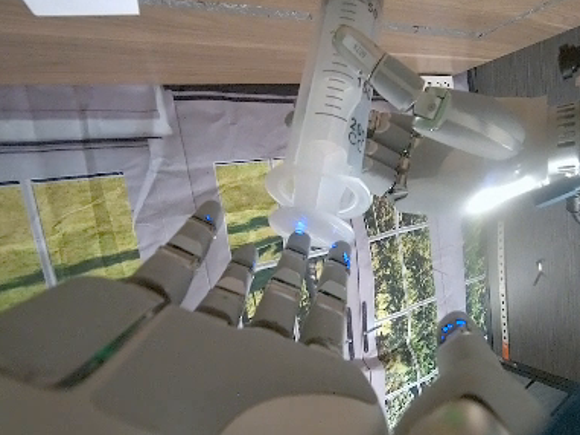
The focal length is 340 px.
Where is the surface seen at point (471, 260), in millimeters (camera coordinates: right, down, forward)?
(568, 126, 1007)

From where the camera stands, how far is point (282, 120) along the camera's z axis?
0.733 metres

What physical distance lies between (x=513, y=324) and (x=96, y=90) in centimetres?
241.7

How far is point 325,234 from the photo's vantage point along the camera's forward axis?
0.187 m

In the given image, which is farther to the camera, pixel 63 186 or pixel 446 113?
pixel 63 186

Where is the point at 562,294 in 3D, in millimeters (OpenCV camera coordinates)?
(1523, 396, 1742)

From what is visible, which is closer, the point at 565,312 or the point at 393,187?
the point at 393,187

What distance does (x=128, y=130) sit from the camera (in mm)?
597

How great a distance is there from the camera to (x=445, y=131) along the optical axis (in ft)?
0.620

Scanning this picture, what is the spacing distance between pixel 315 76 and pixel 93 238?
492 millimetres

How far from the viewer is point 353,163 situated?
7.66 inches

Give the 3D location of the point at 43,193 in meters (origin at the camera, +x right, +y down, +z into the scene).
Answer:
(-0.357, -0.029, 0.539)

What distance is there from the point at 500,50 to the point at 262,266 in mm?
683

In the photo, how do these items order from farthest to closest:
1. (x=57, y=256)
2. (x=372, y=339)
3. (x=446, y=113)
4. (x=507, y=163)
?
(x=372, y=339) → (x=57, y=256) → (x=507, y=163) → (x=446, y=113)

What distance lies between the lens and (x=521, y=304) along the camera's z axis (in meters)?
1.969

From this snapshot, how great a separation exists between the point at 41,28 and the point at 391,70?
1.290ft

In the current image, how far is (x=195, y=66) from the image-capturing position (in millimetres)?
565

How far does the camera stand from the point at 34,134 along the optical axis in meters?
0.540

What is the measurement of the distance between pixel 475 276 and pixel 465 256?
84 mm

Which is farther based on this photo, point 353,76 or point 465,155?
point 465,155

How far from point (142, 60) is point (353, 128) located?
1.393 feet

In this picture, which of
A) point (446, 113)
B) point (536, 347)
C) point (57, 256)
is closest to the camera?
point (446, 113)

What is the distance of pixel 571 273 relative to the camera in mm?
1687
